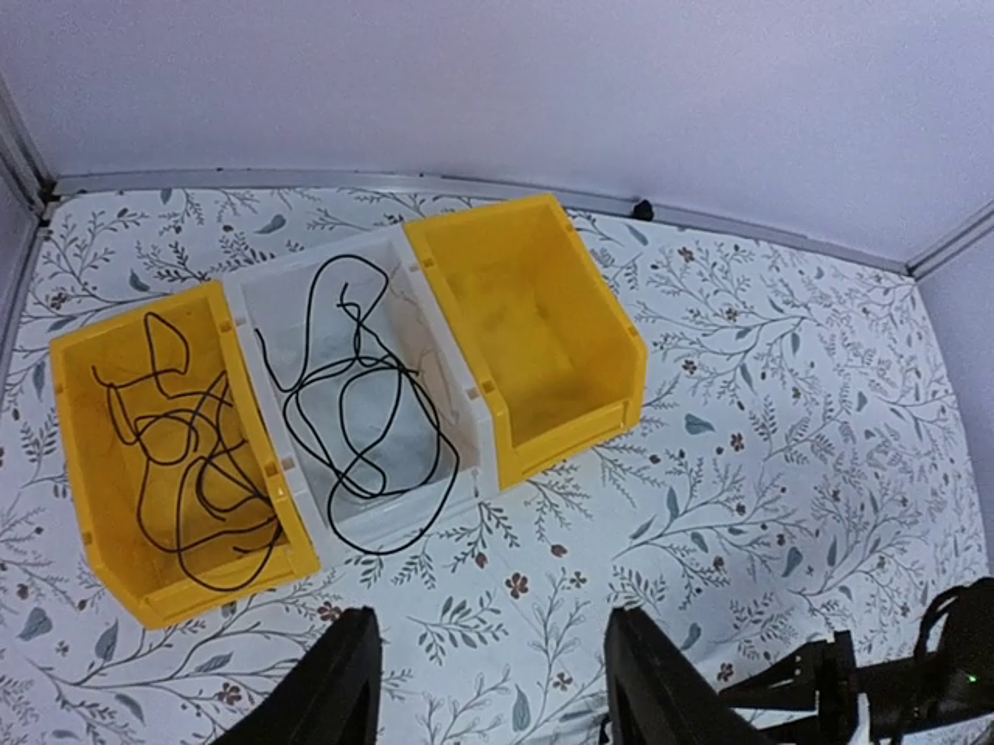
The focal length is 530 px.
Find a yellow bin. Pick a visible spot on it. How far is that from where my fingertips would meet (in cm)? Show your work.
Where the fingertips would meet: at (493, 632), depth ≈ 9.4 cm
Yellow bin: at (553, 353), depth ≈ 41.5 cm
Forward = object depth − fingertip depth = 41.5 − 9.4 = 32.1 cm
Right of the fingertips ≈ 4.8 cm
Down from the fingertips ≈ -6.1 cm
Straight-line distance = √(forward² + right² + down²) = √(32.1² + 4.8² + (-6.1)²) = 33.0 cm
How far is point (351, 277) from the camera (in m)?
0.343
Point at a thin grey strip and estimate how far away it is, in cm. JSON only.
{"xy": [146, 179], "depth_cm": 39.7}
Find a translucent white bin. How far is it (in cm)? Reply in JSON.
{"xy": [267, 294], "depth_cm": 31.3}
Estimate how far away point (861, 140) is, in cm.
43.5
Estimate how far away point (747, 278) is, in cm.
51.8
